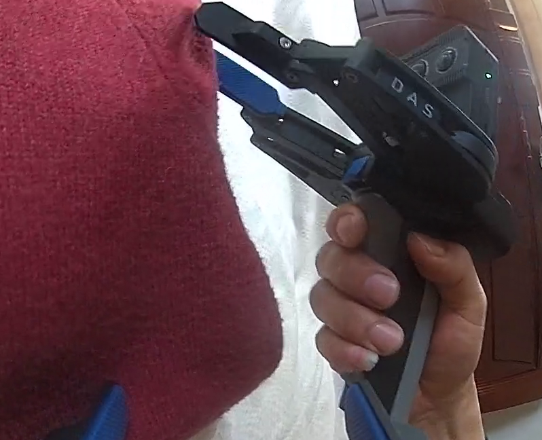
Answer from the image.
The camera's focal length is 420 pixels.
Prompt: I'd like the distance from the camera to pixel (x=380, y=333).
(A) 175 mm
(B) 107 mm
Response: (A) 175 mm

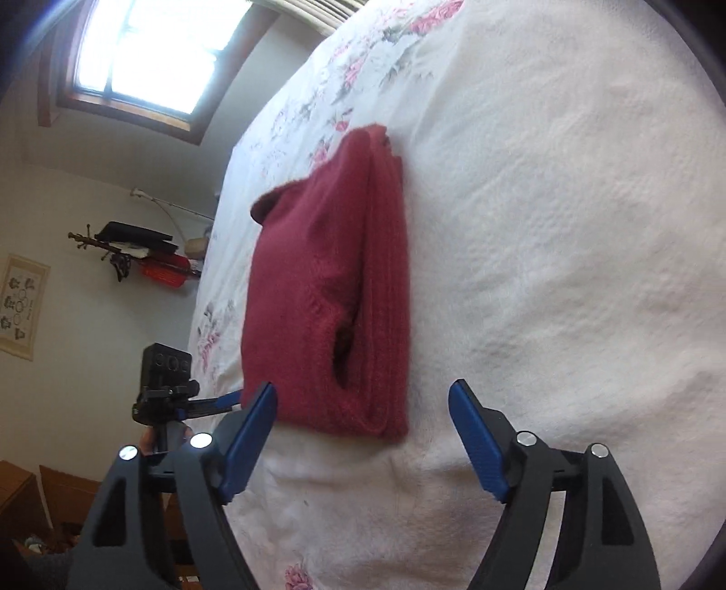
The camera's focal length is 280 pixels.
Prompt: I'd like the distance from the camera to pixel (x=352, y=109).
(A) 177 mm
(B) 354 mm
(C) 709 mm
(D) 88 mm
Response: (B) 354 mm

